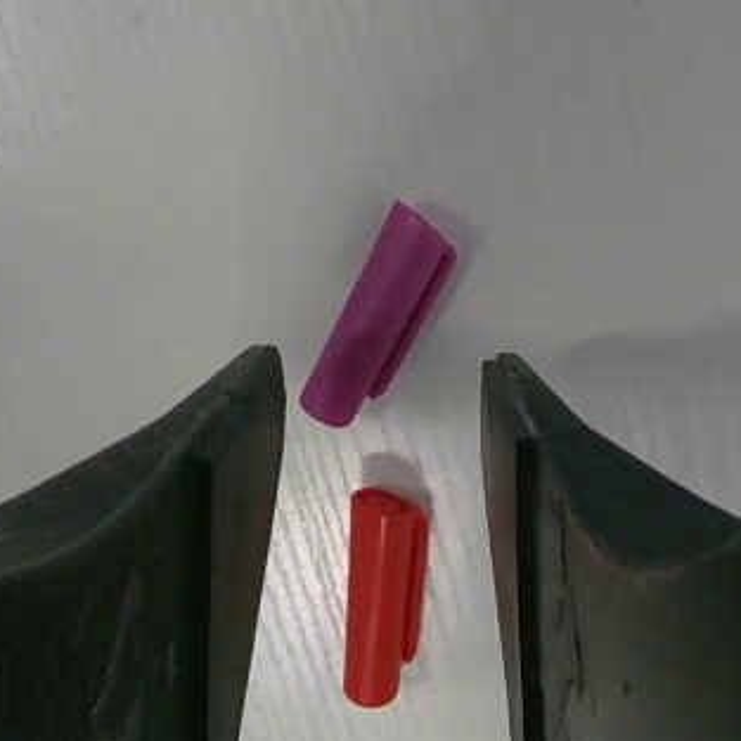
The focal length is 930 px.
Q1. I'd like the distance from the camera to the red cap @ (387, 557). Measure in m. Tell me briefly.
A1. In camera coordinates, the red cap @ (387, 557) has a depth of 0.173 meters.

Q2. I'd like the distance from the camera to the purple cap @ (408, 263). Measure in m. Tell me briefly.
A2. In camera coordinates, the purple cap @ (408, 263) has a depth of 0.163 meters.

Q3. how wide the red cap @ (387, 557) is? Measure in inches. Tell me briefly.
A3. Width-wise, the red cap @ (387, 557) comes in at 0.6 inches.

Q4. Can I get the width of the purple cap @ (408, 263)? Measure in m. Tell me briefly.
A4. A grasp on the purple cap @ (408, 263) requires a jaw opening of about 0.014 meters.

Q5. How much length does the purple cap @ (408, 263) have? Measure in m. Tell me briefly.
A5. A ruler laid along the purple cap @ (408, 263) would read about 0.041 meters.

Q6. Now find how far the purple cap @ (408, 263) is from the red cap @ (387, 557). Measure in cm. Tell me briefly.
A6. The red cap @ (387, 557) and the purple cap @ (408, 263) sit about 5.6 centimeters from each other.

